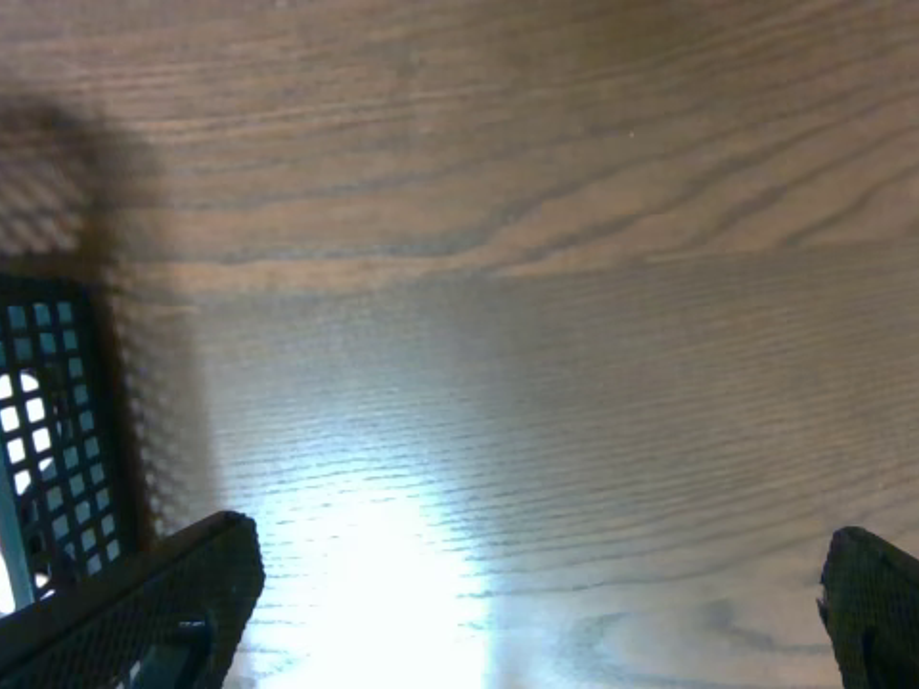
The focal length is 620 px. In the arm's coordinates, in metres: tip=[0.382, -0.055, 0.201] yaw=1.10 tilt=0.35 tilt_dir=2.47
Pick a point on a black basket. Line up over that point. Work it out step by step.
Black basket: at (29, 433)
Where the gripper would land: (506, 377)
Offset right in the picture ≈ -0.184 m
Offset up in the picture ≈ -0.014 m
Picture right, in the arm's axes = (cos(yaw), sin(yaw)) = (cos(1.10), sin(1.10)) = (0.454, 0.891)
Picture up, in the arm's axes = (-sin(yaw), cos(yaw)) = (-0.891, 0.454)
Move = offset right × picture right + offset up × picture up = -0.184 × (0.454, 0.891) + (-0.014) × (-0.891, 0.454) = (-0.071, -0.170) m
Goal = tip + move = (0.382, -0.055) + (-0.071, -0.170) = (0.311, -0.225) m
Length of the move = √((-0.071)² + (-0.170)²) = 0.184 m
Lined up to begin with (within 0.02 m)? 0.184 ≥ 0.02, so no
